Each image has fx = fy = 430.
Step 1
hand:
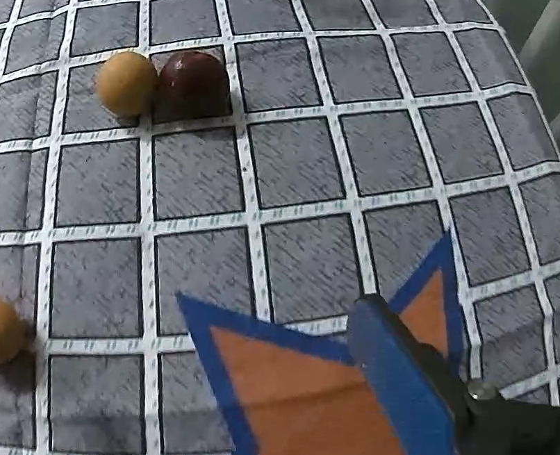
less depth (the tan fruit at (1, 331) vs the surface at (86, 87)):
The tan fruit at (1, 331).
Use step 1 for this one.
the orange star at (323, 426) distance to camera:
13 cm.
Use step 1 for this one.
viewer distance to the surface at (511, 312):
15 cm.
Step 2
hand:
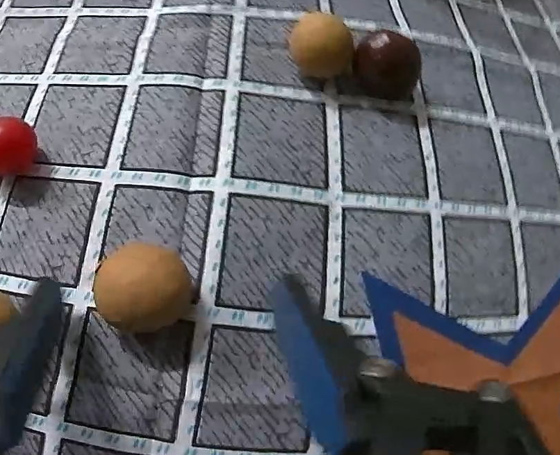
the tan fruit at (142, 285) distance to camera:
11 cm.
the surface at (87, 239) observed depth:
13 cm.
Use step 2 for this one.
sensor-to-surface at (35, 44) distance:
15 cm.
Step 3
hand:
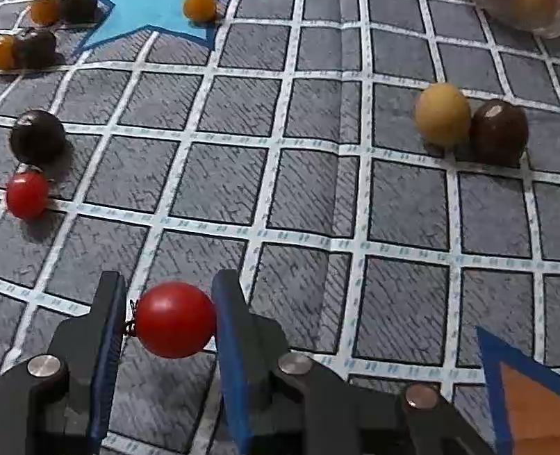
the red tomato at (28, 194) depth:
15 cm.
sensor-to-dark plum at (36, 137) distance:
16 cm.
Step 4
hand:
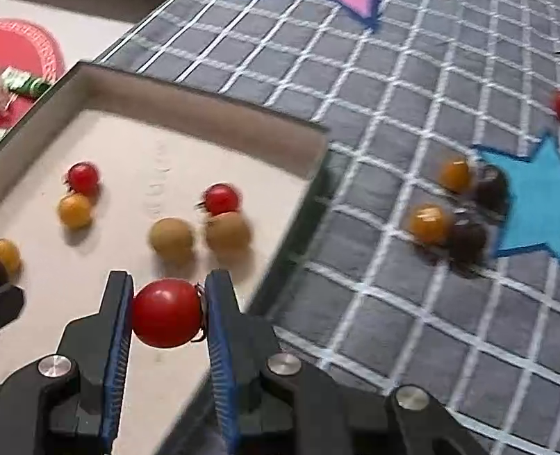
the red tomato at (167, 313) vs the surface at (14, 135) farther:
The surface at (14, 135).
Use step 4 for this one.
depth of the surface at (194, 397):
18 cm.
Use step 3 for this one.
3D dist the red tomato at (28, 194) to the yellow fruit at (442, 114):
17 cm.
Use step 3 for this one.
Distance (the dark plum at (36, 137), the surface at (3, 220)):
4 cm.
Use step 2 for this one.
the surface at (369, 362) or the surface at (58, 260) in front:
The surface at (369, 362).
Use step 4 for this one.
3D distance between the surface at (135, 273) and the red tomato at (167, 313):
14 cm.
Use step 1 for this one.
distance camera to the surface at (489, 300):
15 cm.
